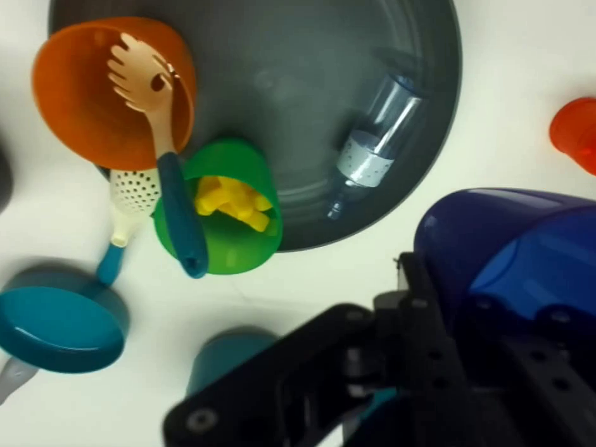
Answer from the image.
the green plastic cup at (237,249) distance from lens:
13.1 in
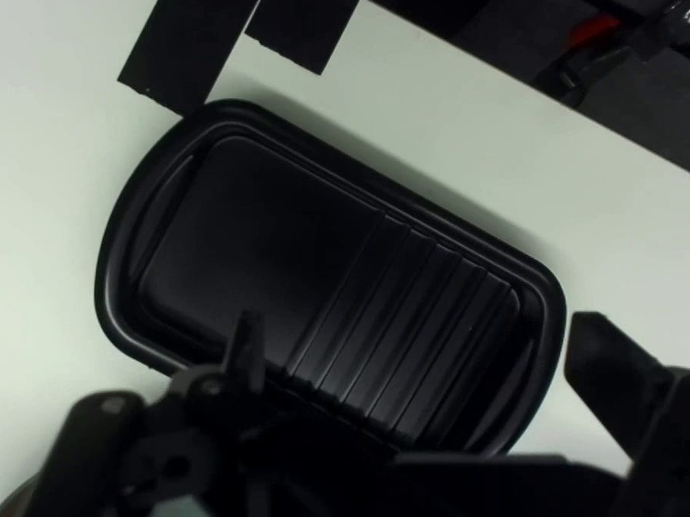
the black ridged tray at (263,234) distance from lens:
13.3 in
